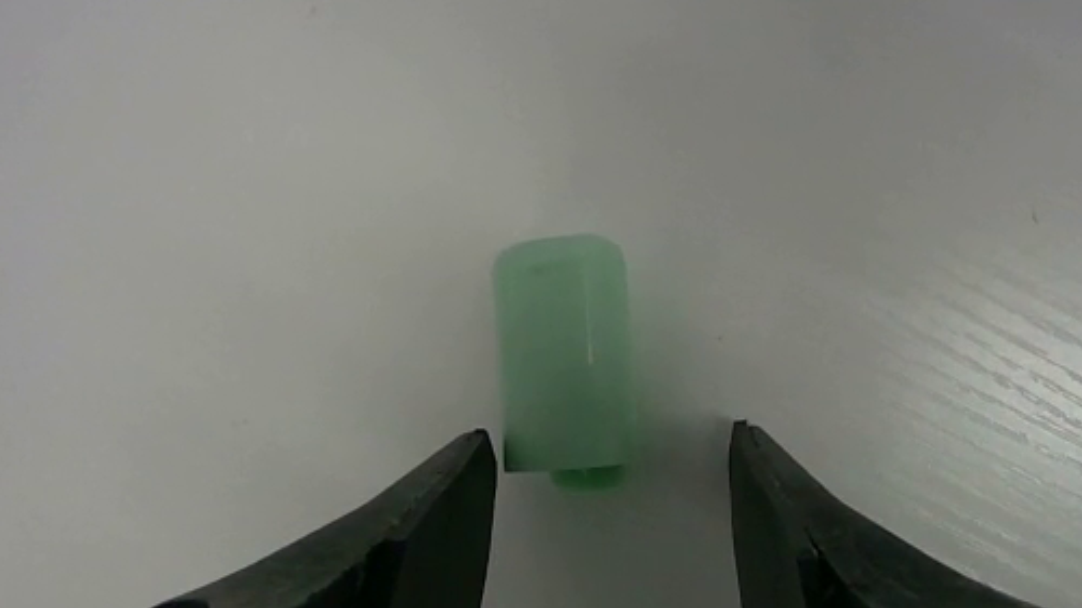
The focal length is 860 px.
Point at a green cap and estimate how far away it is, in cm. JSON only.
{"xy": [568, 351], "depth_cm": 13.8}
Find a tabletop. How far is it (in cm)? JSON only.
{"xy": [918, 139], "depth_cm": 15.1}
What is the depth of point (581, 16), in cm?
16.7
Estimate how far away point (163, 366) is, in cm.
18.0
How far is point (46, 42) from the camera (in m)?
0.194
